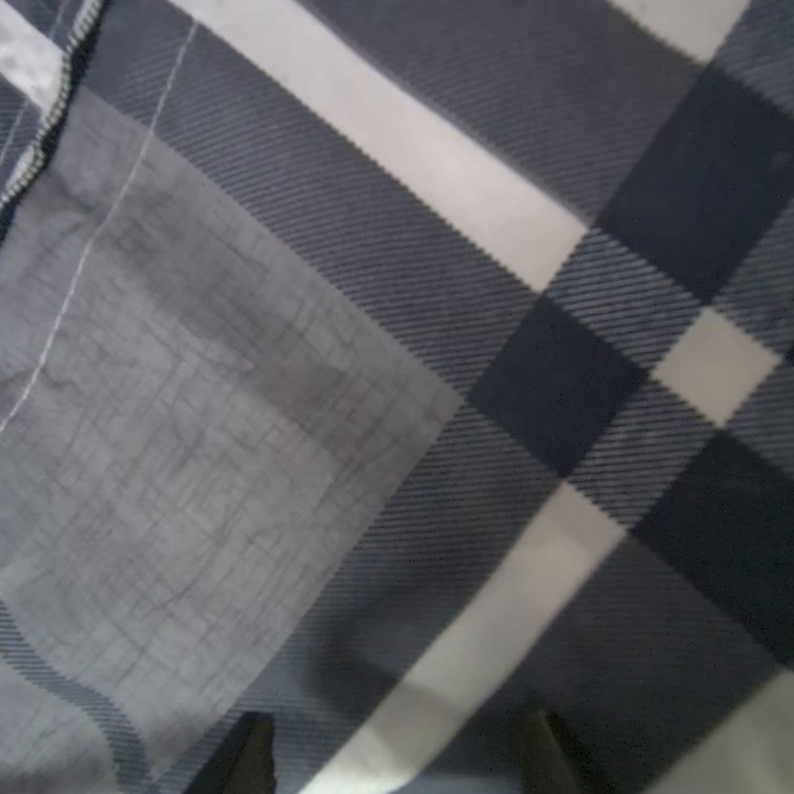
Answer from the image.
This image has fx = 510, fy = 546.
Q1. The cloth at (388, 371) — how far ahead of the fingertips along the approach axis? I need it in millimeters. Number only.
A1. 28

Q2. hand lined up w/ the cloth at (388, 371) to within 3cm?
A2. no

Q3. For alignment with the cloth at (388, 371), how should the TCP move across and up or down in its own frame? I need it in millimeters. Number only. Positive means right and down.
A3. [-1, -58]

